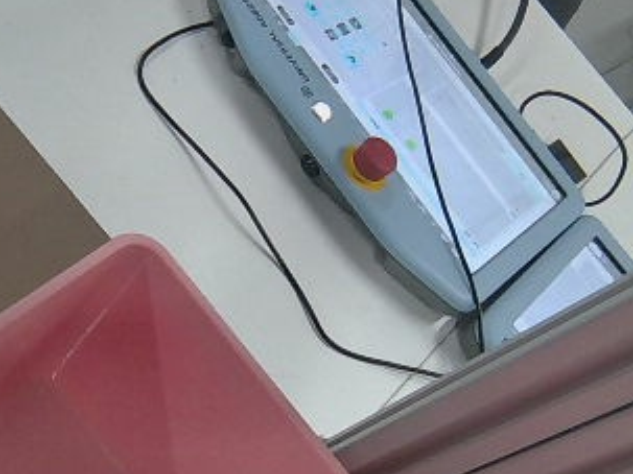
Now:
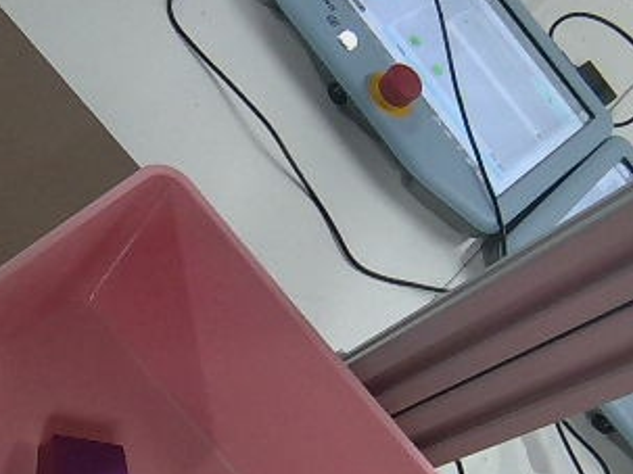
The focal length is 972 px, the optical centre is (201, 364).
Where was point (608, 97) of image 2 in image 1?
[578, 175]
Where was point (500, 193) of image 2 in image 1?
[475, 270]
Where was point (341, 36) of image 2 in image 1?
[315, 107]
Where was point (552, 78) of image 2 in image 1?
[524, 155]
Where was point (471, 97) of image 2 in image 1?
[445, 172]
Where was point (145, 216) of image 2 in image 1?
[115, 291]
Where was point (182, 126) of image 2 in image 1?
[151, 194]
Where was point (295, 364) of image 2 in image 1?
[277, 457]
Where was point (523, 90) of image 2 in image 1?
[496, 168]
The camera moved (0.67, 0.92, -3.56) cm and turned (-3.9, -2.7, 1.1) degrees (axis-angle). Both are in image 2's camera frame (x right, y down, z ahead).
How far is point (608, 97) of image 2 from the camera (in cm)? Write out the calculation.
Same point in image 1: (578, 175)
Lens distortion: small
Without the rotation = (578, 175) rotated by (3.9, 2.7, -1.1) degrees = (634, 93)
Parallax in x = 634 − 608 = 26 px
Pixels from centre = 634 − 201 = 433 px
Depth = (focal length × move right − pixels from centre × move ahead) / parallax = (972 × 0.67 − 433 × (-3.56)) / 26 = (651.24 − (-1541.48)) / 26 = 2192.72 / 26 = 84.3 cm
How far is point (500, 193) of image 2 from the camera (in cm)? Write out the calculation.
Same point in image 1: (475, 270)
Lens distortion: small
Without the rotation = (475, 270) rotated by (3.9, 2.7, -1.1) degrees = (525, 195)
Parallax in x = 525 − 500 = 25 px
Pixels from centre = 525 − 201 = 324 px
Depth = (focal length × move right − pixels from centre × move ahead) / parallax = (972 × 0.67 − 324 × (-3.56)) / 25 = (651.24 − (-1153.44)) / 25 = 1804.68 / 25 = 72.2 cm
